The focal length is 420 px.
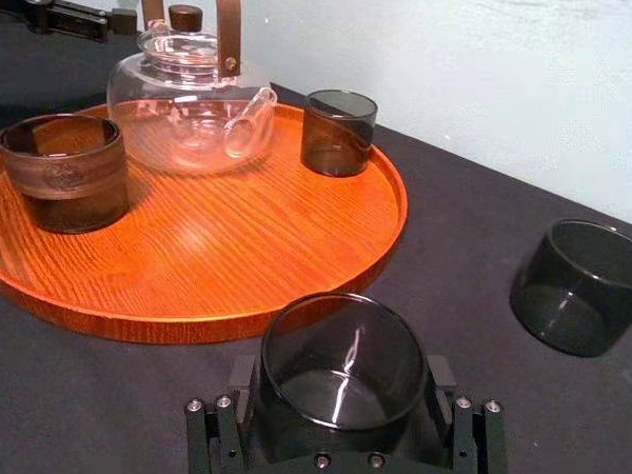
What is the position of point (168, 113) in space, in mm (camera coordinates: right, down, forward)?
(-113, -95, 320)

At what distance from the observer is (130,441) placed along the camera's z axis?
0.592 feet

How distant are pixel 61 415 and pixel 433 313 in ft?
0.674

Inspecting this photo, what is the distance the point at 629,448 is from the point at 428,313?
0.389 feet

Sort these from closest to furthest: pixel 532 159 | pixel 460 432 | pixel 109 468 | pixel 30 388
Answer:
pixel 460 432, pixel 109 468, pixel 30 388, pixel 532 159

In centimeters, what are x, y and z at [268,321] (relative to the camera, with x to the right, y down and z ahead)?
(-2.6, 4.7, 22.8)

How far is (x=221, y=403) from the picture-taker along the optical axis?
15.2 cm

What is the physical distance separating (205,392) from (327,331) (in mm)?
67

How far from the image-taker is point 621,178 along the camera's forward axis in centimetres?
37.8

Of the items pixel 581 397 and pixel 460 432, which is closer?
pixel 460 432

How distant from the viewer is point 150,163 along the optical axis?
345mm

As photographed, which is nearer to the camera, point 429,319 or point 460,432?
point 460,432

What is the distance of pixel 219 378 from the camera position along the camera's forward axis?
0.210 metres

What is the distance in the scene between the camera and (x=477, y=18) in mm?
402

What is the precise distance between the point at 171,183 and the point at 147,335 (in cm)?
16.2

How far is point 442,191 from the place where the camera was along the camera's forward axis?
39.0 cm

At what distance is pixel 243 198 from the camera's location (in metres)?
0.339
